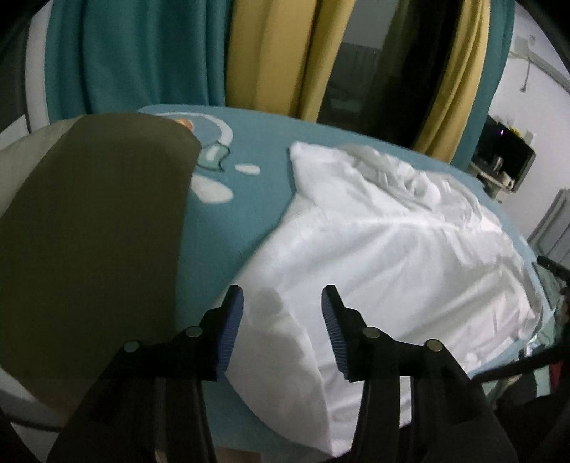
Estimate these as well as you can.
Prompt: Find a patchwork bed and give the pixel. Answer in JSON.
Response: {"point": null}

Prompt: Check whether the distance from the camera to the spot at (330, 133) is below 200 millimeters. Answer in JSON.
Response: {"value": false}

Prompt: Camera-to-spot at (247, 176) range? I need it in millimetres. Answer in JSON.
Response: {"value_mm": 241}

